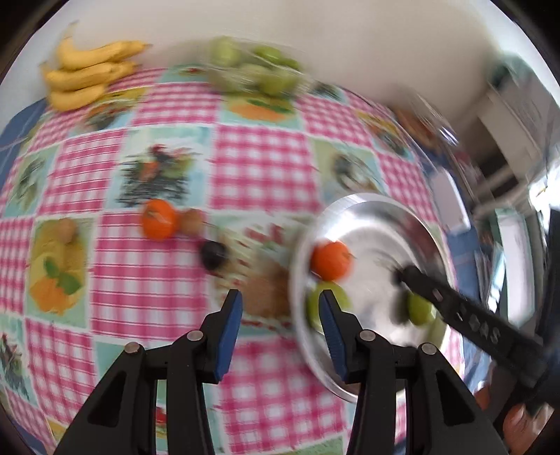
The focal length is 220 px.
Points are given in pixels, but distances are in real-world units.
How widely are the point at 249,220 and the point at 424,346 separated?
0.184m

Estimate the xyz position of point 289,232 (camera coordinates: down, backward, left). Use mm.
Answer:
(-9, -220, -10)

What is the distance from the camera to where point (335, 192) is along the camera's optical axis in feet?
0.841

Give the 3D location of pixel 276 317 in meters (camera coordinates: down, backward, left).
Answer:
(0.070, -0.188, 0.003)

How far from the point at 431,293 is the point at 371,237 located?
4.76 inches

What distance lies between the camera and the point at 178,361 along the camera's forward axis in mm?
60

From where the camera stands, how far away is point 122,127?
0.667ft

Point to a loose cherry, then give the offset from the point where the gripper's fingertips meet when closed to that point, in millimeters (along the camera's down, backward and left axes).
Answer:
(213, 254), offset (-23, -42, 55)

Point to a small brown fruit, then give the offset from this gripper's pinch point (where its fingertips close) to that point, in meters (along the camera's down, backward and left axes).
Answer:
[192,221], offset (-0.051, -0.045, 0.075)

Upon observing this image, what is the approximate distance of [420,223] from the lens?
241mm

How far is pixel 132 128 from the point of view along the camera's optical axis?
0.207 m

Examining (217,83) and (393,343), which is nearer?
(393,343)

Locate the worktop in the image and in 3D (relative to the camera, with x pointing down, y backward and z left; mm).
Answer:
(266, 165), at (-88, -240, 15)

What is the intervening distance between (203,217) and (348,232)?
15.7cm

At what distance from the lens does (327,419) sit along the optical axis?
0.160 metres

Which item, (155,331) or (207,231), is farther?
(207,231)

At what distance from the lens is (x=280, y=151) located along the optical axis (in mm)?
253

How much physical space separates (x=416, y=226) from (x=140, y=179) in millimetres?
342

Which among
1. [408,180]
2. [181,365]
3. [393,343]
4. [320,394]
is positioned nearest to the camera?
[181,365]

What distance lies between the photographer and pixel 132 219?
17.8 cm
